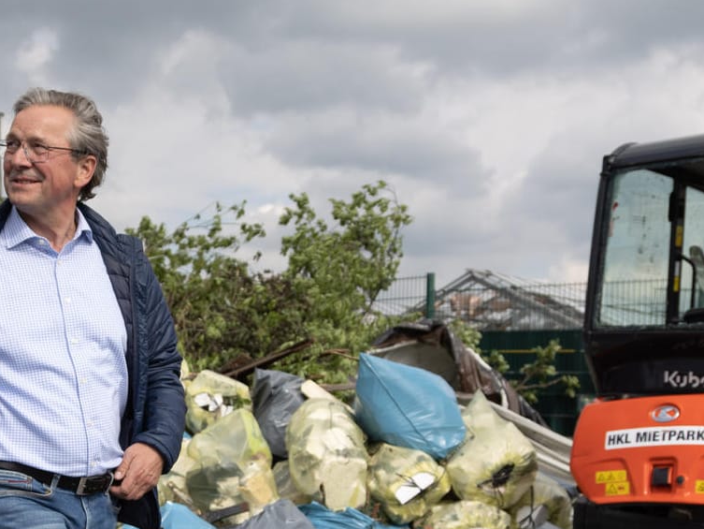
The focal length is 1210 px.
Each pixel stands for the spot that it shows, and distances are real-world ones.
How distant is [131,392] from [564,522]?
3850 millimetres

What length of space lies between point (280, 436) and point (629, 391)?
196 centimetres

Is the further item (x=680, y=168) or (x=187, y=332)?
(x=187, y=332)

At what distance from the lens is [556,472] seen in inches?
281

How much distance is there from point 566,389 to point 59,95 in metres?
7.40

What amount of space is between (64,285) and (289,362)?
5524mm

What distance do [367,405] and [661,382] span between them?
5.19ft

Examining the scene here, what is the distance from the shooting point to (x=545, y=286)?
9.83 m

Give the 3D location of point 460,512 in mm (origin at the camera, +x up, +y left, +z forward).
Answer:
(-1180, -515, 5739)

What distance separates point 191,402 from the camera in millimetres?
6701

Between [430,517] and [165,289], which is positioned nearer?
[430,517]

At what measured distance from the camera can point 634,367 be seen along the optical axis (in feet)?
17.4

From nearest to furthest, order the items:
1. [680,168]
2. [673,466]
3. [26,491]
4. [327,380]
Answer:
[26,491] < [673,466] < [680,168] < [327,380]

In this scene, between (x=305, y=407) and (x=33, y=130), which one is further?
(x=305, y=407)

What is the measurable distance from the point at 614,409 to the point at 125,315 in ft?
9.06

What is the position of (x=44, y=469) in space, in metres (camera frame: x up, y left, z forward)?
(-0.46, 0.69, 2.66)

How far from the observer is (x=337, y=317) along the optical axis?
8.71 m

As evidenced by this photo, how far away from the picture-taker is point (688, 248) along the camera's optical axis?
5.73 meters

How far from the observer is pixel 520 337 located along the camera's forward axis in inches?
400

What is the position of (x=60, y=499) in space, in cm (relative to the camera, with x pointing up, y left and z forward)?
(-53, 66, 266)

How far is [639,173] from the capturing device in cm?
556

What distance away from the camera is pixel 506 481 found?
5986 mm

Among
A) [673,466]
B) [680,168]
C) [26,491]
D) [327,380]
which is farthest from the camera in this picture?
[327,380]
